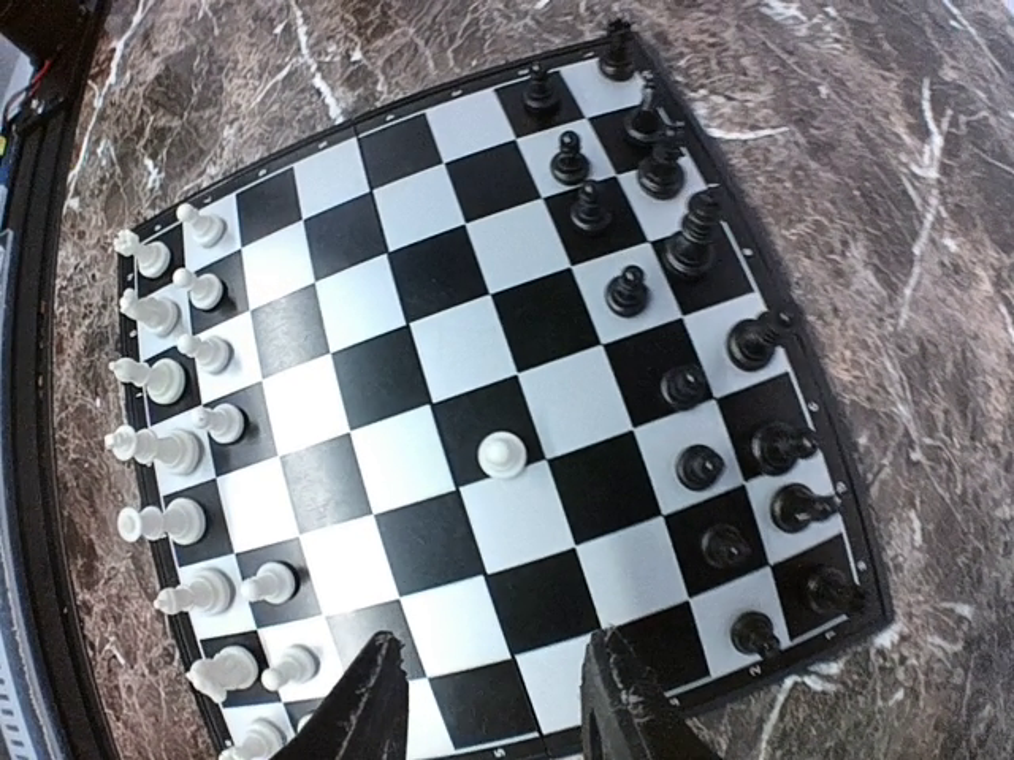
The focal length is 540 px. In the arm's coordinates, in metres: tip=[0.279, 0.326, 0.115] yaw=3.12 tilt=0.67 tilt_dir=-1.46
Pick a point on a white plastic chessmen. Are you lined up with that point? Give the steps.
White plastic chessmen: at (501, 450)
Going straight down, the gripper lands at: (521, 586)
Offset right in the picture: about -0.006 m
Offset up in the picture: about 0.047 m
Picture right, in the arm's axes = (cos(yaw), sin(yaw)) = (cos(3.12), sin(3.12)) = (-1.000, 0.022)
Picture up, in the arm's axes = (-sin(yaw), cos(yaw)) = (-0.022, -1.000)
Move = offset right * picture right + offset up * picture up = -0.006 * (-1.000, 0.022) + 0.047 * (-0.022, -1.000) = (0.005, -0.047) m
Target = tip + move = (0.279, 0.326) + (0.005, -0.047) = (0.284, 0.279) m
Length of the move = sqrt(0.005^2 + (-0.047)^2) = 0.047 m
Lined up (within 0.02 m)? 0.047 >= 0.02, so no
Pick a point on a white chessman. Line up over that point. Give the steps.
White chessman: at (152, 257)
Going straight down, the gripper lands at: (521, 586)
Offset right in the picture: about -0.168 m
Offset up in the picture: about 0.134 m
Picture right, in the arm's axes = (cos(yaw), sin(yaw)) = (cos(3.12), sin(3.12)) = (-1.000, 0.022)
Picture up, in the arm's axes = (-sin(yaw), cos(yaw)) = (-0.022, -1.000)
Move = offset right * picture right + offset up * picture up = -0.168 * (-1.000, 0.022) + 0.134 * (-0.022, -1.000) = (0.165, -0.138) m
Target = tip + move = (0.279, 0.326) + (0.165, -0.138) = (0.444, 0.188) m
Length of the move = sqrt(0.165^2 + (-0.138)^2) = 0.215 m
Lined up before moving (within 0.02 m)? 0.215 >= 0.02, so no
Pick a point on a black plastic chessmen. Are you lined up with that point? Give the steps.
Black plastic chessmen: at (567, 165)
Going straight down, the gripper lands at: (521, 586)
Offset right in the picture: about 0.022 m
Offset up in the picture: about 0.154 m
Picture right, in the arm's axes = (cos(yaw), sin(yaw)) = (cos(3.12), sin(3.12)) = (-1.000, 0.022)
Picture up, in the arm's axes = (-sin(yaw), cos(yaw)) = (-0.022, -1.000)
Move = offset right * picture right + offset up * picture up = 0.022 * (-1.000, 0.022) + 0.154 * (-0.022, -1.000) = (-0.025, -0.154) m
Target = tip + move = (0.279, 0.326) + (-0.025, -0.154) = (0.254, 0.172) m
Length of the move = sqrt((-0.025)^2 + (-0.154)^2) = 0.156 m
Lined up (within 0.02 m)? 0.156 >= 0.02, so no
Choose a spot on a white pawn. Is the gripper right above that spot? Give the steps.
White pawn: at (206, 225)
Going straight down, the gripper lands at: (521, 586)
Offset right in the picture: about -0.137 m
Offset up in the picture: about 0.146 m
Picture right, in the arm's axes = (cos(yaw), sin(yaw)) = (cos(3.12), sin(3.12)) = (-1.000, 0.022)
Picture up, in the arm's axes = (-sin(yaw), cos(yaw)) = (-0.022, -1.000)
Move = offset right * picture right + offset up * picture up = -0.137 * (-1.000, 0.022) + 0.146 * (-0.022, -1.000) = (0.134, -0.149) m
Target = tip + move = (0.279, 0.326) + (0.134, -0.149) = (0.413, 0.177) m
Length of the move = sqrt(0.134^2 + (-0.149)^2) = 0.200 m
Lined up (within 0.02 m)? 0.200 >= 0.02, so no
